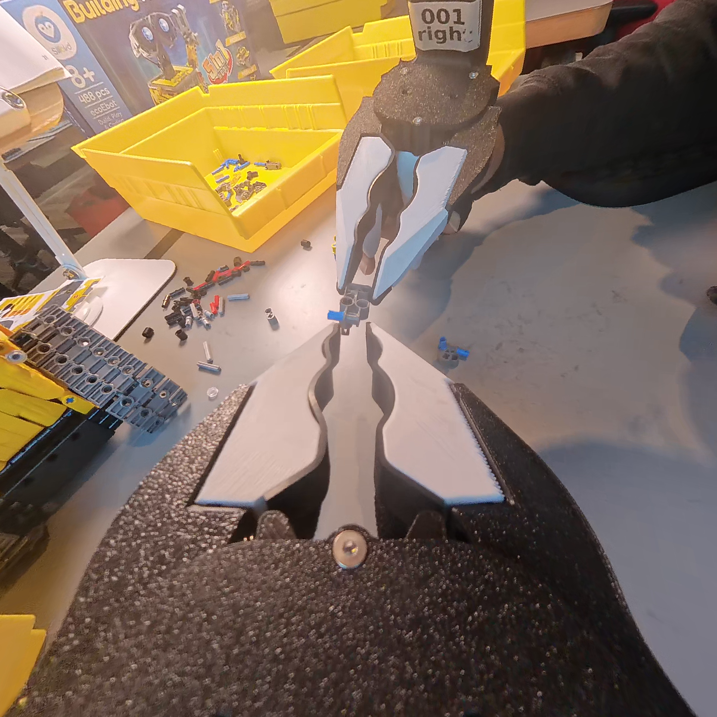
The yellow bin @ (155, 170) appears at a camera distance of 307 mm.
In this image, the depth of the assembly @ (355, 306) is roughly 153 mm.
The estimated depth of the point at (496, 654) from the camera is 41 mm.
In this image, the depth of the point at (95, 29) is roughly 391 mm.
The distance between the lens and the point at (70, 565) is 183 mm.
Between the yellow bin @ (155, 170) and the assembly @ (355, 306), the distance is 305 mm.
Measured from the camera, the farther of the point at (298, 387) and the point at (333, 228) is the point at (333, 228).
